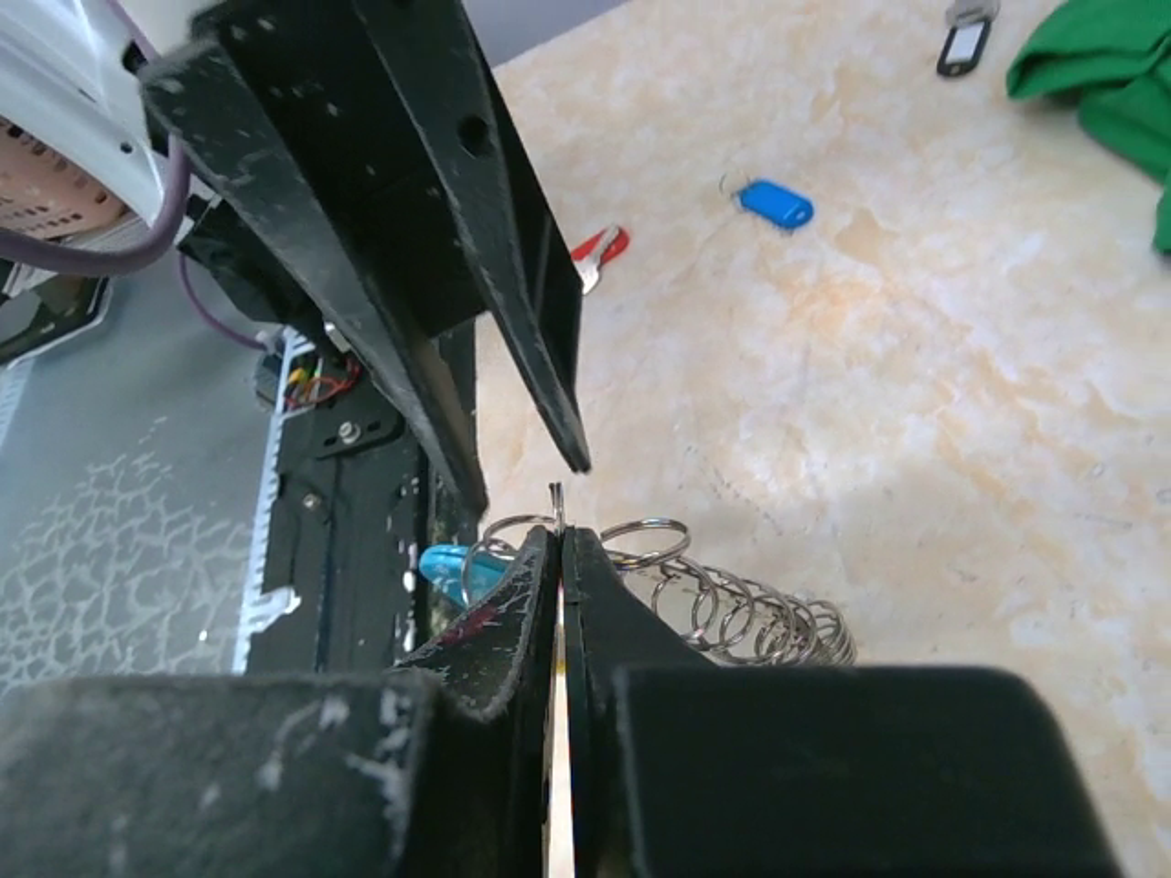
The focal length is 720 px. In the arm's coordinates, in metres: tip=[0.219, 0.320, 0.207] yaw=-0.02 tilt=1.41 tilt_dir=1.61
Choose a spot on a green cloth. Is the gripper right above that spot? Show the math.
Green cloth: pixel (1100, 53)
Going straight down, the gripper lands at: (743, 705)
Offset right in the image ≈ 0.206 m
Offset up in the image ≈ 0.263 m
Image right, in the arm's axes = (cos(yaw), sin(yaw)) = (cos(-0.02), sin(-0.02)) = (1.000, -0.020)
Image up, in the arm's axes = (-sin(yaw), cos(yaw)) = (0.020, 1.000)
Move = offset right · image right + offset up · image up = 0.206 · (1.000, -0.020) + 0.263 · (0.020, 1.000) = (0.211, 0.259) m
Target = tip + move = (0.219, 0.320) + (0.211, 0.259) = (0.430, 0.579) m
Distance to move = √(0.211² + 0.259²) = 0.334 m
Lined up (within 0.02 m)? 0.334 ≥ 0.02, so no
